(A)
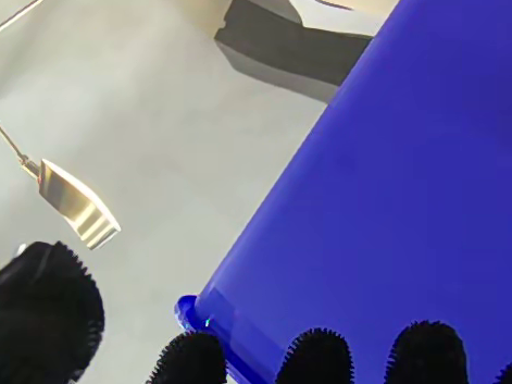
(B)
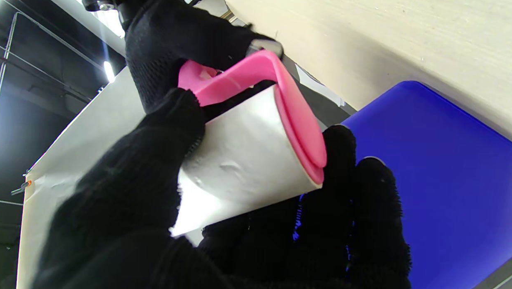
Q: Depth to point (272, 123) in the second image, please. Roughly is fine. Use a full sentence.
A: Point (272, 123) in the second image lies at roughly 3 in from the camera.
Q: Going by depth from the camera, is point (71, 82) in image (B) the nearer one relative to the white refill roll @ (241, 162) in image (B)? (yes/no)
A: No.
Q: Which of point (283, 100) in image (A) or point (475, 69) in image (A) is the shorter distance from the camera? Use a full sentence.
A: Between point (283, 100) in image (A) and point (475, 69) in image (A), the lens is nearest to point (475, 69) in image (A).
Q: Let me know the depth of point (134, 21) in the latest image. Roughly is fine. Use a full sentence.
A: Point (134, 21) in the latest image sits 6 in from the camera.
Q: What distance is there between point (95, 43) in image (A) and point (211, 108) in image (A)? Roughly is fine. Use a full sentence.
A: Point (211, 108) in image (A) lies at a distance from point (95, 43) in image (A) of about 9 in.
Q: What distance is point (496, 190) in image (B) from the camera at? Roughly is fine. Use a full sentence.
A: The camera is separated from point (496, 190) in image (B) by 8 in.
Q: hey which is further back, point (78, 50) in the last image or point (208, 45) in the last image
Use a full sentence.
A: Looking at point (78, 50) in the last image and point (208, 45) in the last image, the one further back is point (78, 50) in the last image.
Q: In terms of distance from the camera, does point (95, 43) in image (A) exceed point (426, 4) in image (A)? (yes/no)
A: Yes.
